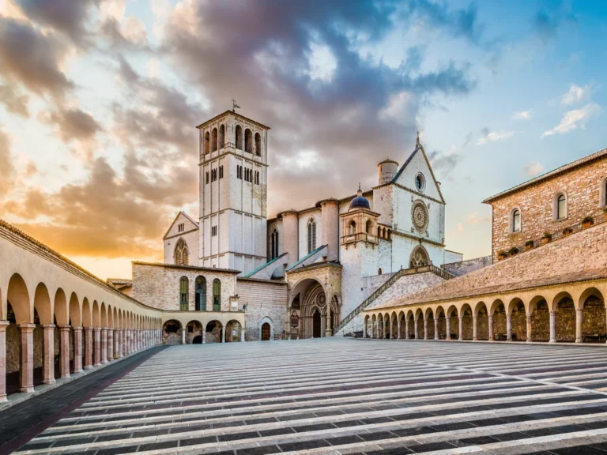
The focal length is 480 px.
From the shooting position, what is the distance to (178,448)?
209 inches

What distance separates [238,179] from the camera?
202 ft

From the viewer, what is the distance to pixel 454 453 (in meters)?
4.61

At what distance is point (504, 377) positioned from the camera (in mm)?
9727

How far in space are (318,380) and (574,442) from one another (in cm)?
650

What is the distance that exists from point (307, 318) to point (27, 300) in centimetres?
4342

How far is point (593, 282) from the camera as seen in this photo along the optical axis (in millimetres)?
18812

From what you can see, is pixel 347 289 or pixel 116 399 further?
pixel 347 289

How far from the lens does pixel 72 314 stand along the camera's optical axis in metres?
15.7

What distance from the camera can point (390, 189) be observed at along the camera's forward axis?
50.8 meters

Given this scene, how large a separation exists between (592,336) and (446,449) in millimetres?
19711

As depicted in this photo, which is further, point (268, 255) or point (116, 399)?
point (268, 255)

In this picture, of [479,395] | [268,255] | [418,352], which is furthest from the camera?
[268,255]

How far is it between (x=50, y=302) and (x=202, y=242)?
168ft

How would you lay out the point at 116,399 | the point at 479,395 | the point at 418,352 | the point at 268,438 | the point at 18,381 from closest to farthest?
the point at 268,438, the point at 479,395, the point at 116,399, the point at 18,381, the point at 418,352

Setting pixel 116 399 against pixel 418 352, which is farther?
pixel 418 352

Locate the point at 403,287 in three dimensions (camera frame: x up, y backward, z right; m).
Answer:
(-5.33, -42.16, 8.81)

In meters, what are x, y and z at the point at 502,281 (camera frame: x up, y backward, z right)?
(-3.11, -27.48, 11.42)

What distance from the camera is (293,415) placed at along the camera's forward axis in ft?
22.3

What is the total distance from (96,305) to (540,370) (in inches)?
620

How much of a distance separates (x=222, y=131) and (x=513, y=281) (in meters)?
46.0

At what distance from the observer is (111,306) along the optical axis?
871 inches

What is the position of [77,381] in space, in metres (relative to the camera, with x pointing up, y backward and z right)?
(-4.22, -13.08, -6.19)
